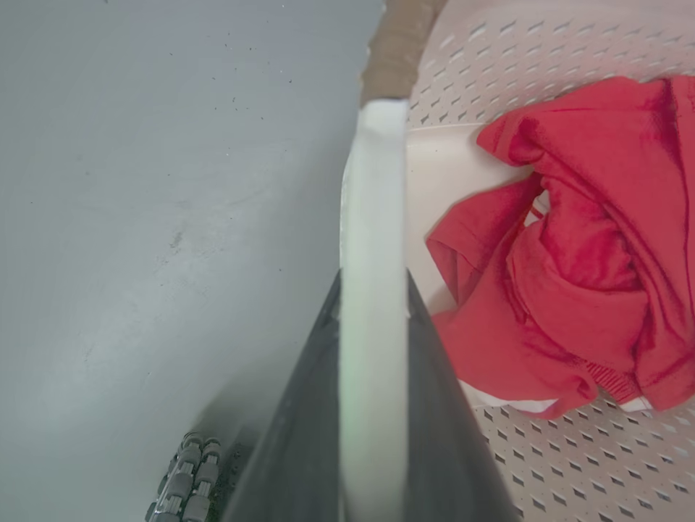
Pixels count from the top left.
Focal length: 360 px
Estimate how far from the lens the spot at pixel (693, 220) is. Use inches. 7.2 inches
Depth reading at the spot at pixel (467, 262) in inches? 9.4 inches
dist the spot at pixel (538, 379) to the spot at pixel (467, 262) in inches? 3.5 inches
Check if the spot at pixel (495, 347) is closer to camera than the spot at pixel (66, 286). yes
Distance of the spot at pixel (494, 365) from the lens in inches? 8.7 inches
